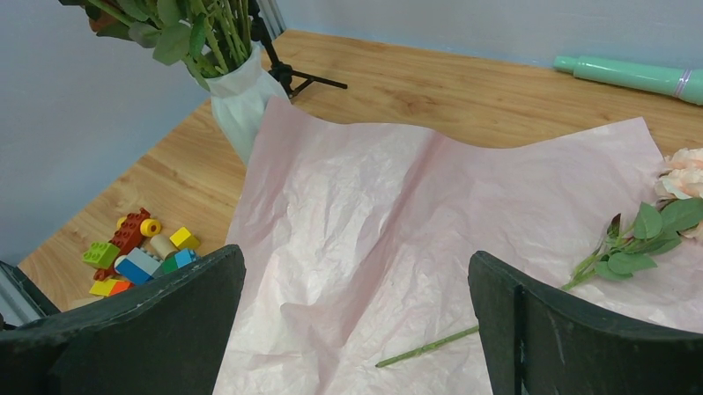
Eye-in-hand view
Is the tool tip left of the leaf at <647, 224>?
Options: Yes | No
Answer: Yes
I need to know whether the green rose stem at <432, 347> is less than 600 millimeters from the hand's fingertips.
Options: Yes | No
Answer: Yes
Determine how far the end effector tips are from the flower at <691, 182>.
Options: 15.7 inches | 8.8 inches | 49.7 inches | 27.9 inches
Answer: 15.7 inches
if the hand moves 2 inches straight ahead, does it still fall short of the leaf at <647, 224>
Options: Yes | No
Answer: Yes
